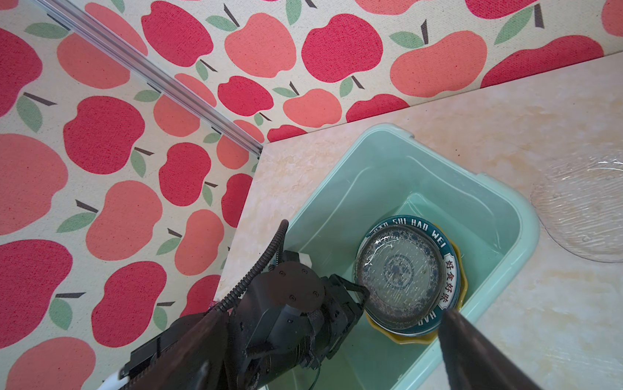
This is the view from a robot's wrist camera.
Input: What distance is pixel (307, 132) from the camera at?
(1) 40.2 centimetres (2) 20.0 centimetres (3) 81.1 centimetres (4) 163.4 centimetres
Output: 3
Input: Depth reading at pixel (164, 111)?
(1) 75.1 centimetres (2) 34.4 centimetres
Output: 1
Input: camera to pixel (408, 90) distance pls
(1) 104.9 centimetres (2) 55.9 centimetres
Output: 2
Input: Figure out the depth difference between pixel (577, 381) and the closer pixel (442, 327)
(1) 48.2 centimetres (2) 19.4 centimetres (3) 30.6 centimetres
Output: 2
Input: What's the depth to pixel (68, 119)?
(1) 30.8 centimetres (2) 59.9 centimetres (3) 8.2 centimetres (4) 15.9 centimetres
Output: 2
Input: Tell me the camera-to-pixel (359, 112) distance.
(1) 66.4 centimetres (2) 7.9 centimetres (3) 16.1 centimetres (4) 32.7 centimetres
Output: 1
